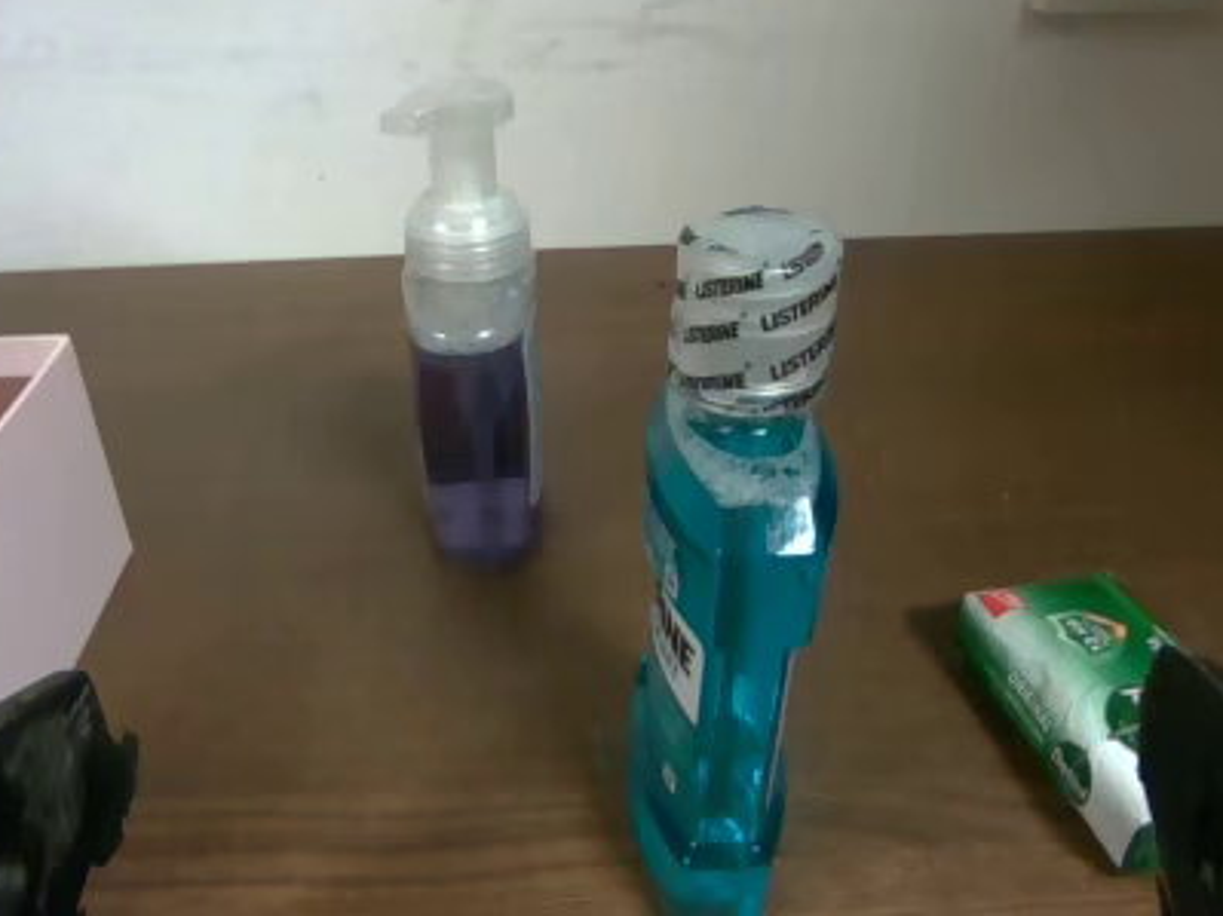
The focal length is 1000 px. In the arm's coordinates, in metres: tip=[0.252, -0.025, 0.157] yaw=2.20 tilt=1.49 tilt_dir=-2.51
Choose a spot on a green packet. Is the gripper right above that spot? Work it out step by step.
Green packet: at (1059, 638)
Going straight down, the gripper lands: below the image
Gap right in the image ≈ 0.140 m
Gap up in the image ≈ 0.152 m
Image right, in the arm's axes = (cos(yaw), sin(yaw)) = (cos(2.20), sin(2.20)) = (-0.589, 0.808)
Image up, in the arm's axes = (-sin(yaw), cos(yaw)) = (-0.808, -0.589)
Move = gap right × image right + gap up × image up = 0.140 × (-0.589, 0.808) + 0.152 × (-0.808, -0.589) = (-0.205, 0.024) m
Target = tip + move = (0.252, -0.025) + (-0.205, 0.024) = (0.047, -0.001) m
Length of the move = √((-0.205)² + 0.024²) = 0.206 m
Lined up (within 0.02 m)? 0.206 ≥ 0.02, so no
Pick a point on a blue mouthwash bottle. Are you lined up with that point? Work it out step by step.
Blue mouthwash bottle: at (737, 454)
Going straight down, the gripper lands: below the image
Gap right in the image ≈ 0.028 m
Gap up in the image ≈ 0.092 m
Image right, in the arm's axes = (cos(yaw), sin(yaw)) = (cos(2.20), sin(2.20)) = (-0.589, 0.808)
Image up, in the arm's axes = (-sin(yaw), cos(yaw)) = (-0.808, -0.589)
Move = gap right × image right + gap up × image up = 0.028 × (-0.589, 0.808) + 0.092 × (-0.808, -0.589) = (-0.091, -0.032) m
Target = tip + move = (0.252, -0.025) + (-0.091, -0.032) = (0.161, -0.057) m
Length of the move = √((-0.091)² + (-0.032)²) = 0.096 m
Lined up (within 0.02 m)? 0.096 ≥ 0.02, so no
